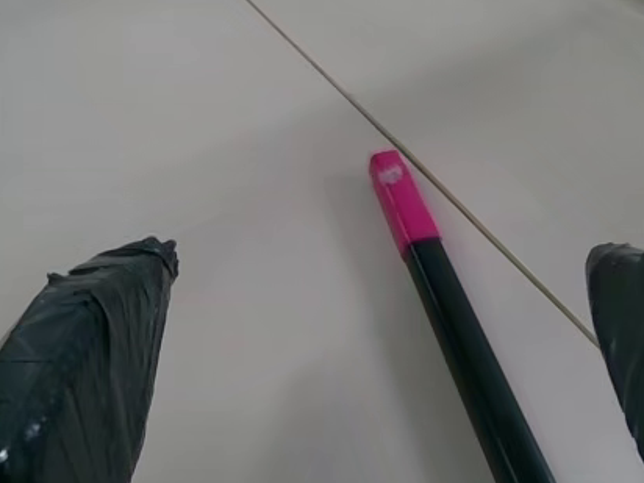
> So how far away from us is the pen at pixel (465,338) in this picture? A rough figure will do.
14 cm.
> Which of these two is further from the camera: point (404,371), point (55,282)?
Point (404,371).
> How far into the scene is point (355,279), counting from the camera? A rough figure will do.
16 cm.
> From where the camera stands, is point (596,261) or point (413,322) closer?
Point (596,261).
